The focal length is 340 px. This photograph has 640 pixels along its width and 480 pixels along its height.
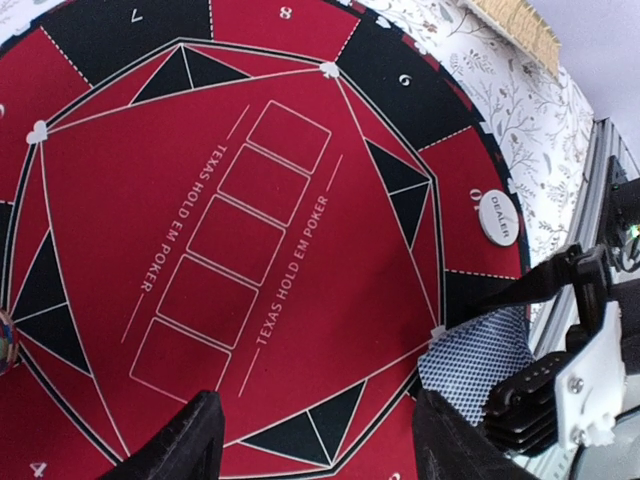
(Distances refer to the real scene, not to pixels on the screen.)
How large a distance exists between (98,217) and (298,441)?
0.545 feet

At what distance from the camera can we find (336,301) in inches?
7.64

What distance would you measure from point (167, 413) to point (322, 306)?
10.5 centimetres

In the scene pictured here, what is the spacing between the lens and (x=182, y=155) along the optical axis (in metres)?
0.181

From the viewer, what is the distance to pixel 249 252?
18.3 centimetres

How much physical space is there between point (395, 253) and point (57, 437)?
23.2cm

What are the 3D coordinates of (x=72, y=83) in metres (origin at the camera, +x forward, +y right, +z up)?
(0.165, -0.157, 0.098)

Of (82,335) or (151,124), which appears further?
(151,124)

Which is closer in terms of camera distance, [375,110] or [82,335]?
[82,335]

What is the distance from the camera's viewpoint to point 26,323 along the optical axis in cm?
13.2

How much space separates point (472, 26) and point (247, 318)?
0.394 metres

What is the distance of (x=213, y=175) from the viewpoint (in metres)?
0.185

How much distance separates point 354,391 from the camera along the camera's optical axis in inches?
7.30

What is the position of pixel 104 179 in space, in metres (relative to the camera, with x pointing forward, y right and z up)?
(0.164, -0.119, 0.031)

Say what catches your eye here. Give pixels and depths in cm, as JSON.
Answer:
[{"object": "white dealer button", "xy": [498, 217], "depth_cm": 25.0}]

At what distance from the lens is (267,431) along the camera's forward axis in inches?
6.47

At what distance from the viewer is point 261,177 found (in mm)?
195

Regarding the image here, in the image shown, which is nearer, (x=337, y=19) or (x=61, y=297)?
(x=61, y=297)
